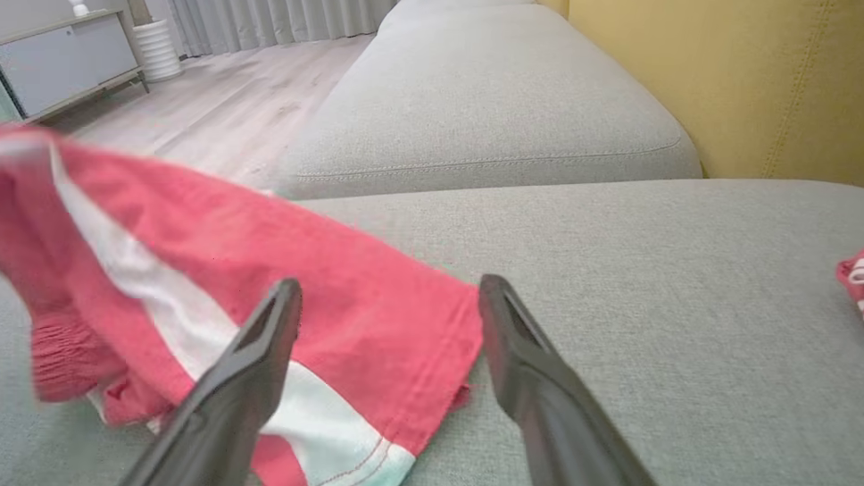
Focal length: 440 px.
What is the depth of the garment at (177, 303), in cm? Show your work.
True size: about 13.1 cm
Opposite edges: (121, 423), (234, 185)
Size in pixels = sqrt((234 - 121)^2 + (423 - 185)^2) = 263 px
Distance from the camera = focal length * true size / size in pixels = 440 * 13.1 / 263 = 21.9 cm
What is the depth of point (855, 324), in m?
0.22
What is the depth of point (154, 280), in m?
0.21
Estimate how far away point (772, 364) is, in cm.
20.6
